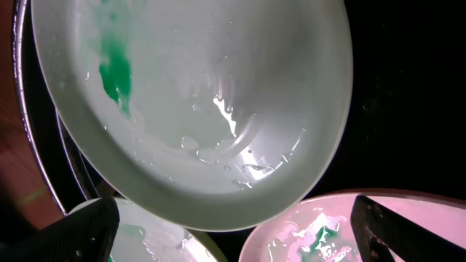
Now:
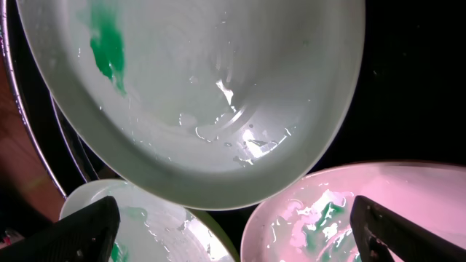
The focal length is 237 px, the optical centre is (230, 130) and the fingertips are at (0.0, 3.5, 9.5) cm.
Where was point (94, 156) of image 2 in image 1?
[95, 173]
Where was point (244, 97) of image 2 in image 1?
[244, 124]
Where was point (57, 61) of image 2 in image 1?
[66, 83]
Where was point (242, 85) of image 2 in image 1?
[243, 113]
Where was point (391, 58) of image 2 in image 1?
[379, 96]
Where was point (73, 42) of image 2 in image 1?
[82, 67]
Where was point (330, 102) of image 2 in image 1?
[323, 133]
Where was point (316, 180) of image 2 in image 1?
[310, 205]
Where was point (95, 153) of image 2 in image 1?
[97, 170]
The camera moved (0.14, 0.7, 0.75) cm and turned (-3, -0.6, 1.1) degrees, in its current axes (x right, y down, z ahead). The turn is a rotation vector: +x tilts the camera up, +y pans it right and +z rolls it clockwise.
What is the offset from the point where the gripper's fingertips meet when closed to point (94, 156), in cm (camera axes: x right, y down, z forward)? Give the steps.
In image 1: (95, 173)
Lens distortion: small
Corrected for the turn = (95, 173) rotated by (3, 0.6, -1.1) degrees = (100, 163)
Disparity in y = 163 - 156 = 7 px, too small to triangulate
Estimated depth ≈ 21.2 cm
Right of the camera ≈ -12.3 cm
Down from the camera ≈ 2.4 cm
From the fingertips = (right, down, depth) - fingertips = (-12.3, 2.4, 21.2) - (0.0, 3.5, 9.5) = (-12.3, -1.1, 11.7) cm
Between the fingers? no
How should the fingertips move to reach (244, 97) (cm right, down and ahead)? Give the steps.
In image 1: (244, 124)
Lens distortion: small
Corrected for the turn = (244, 124) rotated by (3, 0.6, -1.1) degrees = (246, 111)
Disparity in y = 111 - 97 = 14 px
Pixels from centre = 111 - 130 = -19 px
Depth = (focal length · move down - pixels from centre · move ahead) / disparity = (237 · 0.7 - (-19) · 0.75) / 14 = (165.9 - (-14.25)) / 14 = 180.15 / 14 = 12.9 cm
Right of the camera = (x - centre x) · depth / focal length = (244 - 230) · 12.9 / 237 = 0.8 cm
Down from the camera = (y - centre y) · depth / focal length = (97 - 130) · 12.9 / 237 = -1.8 cm
From the fingertips = (right, down, depth) - fingertips = (0.8, -1.8, 12.9) - (0.0, 3.5, 9.5) = (0.8, -5.3, 3.4) cm
Between the fingers? no
